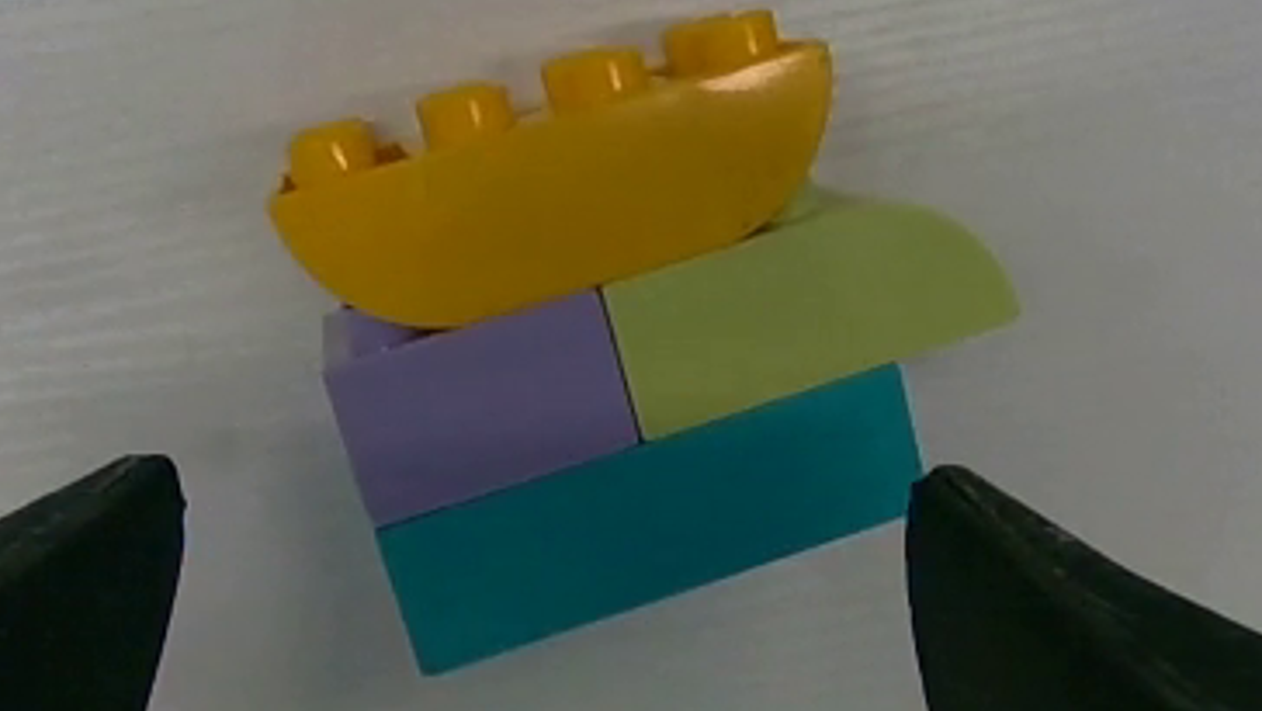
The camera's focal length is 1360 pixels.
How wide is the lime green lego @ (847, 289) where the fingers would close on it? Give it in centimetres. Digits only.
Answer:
1.9
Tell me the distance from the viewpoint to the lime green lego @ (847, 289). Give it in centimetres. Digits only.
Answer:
15.2
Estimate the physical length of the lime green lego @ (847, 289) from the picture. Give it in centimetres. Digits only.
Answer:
4.3
